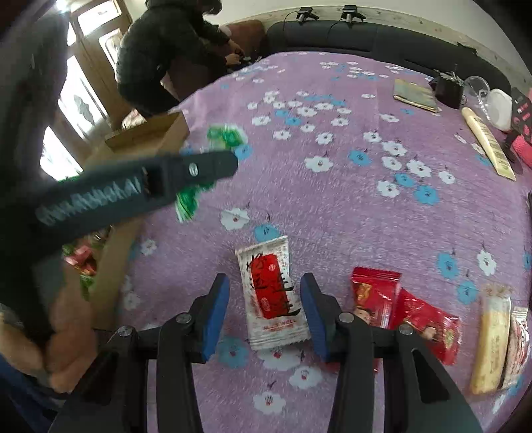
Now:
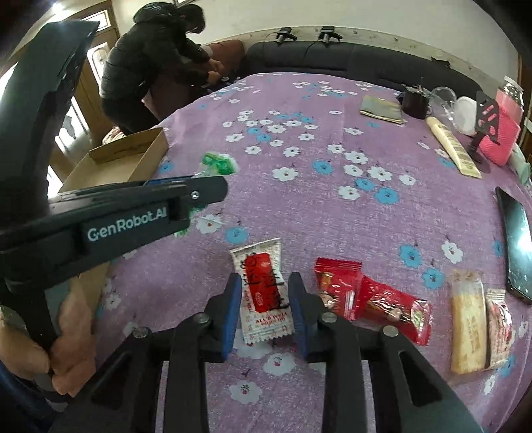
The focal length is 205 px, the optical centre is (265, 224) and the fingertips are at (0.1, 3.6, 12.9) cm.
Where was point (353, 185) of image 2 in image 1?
[392, 180]
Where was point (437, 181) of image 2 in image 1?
[475, 181]
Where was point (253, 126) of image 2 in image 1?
[281, 108]
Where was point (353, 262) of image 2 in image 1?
[392, 273]
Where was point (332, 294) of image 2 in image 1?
[369, 310]
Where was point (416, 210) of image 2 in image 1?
[454, 212]
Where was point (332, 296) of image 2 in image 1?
[368, 312]
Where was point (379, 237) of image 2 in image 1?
[418, 242]
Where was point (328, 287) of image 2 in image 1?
[364, 301]
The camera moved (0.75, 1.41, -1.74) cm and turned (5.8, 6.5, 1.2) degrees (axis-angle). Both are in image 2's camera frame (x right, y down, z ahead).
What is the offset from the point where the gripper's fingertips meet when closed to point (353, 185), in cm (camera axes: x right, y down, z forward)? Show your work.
Match in image 1: (392, 180)
Lens distortion: too large to triangulate
Depth ~ 18.9 cm
Right of the camera ~ 8.8 cm
Down from the camera ~ -4.0 cm
From the fingertips = (right, down, depth) - fingertips = (8.8, -4.0, 18.9) - (0.1, 3.6, 12.9) = (8.7, -7.6, 6.0) cm
Would the fingertips close on that exact spot? no
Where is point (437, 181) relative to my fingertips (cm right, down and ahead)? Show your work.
Match in image 1: (475, 181)
Lens distortion: too large to triangulate
Depth ~ 17.6 cm
Right of the camera ~ 20.5 cm
Down from the camera ~ -5.2 cm
From the fingertips = (right, down, depth) - fingertips = (20.5, -5.2, 17.6) - (0.1, 3.6, 12.9) = (20.4, -8.8, 4.7) cm
Would the fingertips close on that exact spot? no
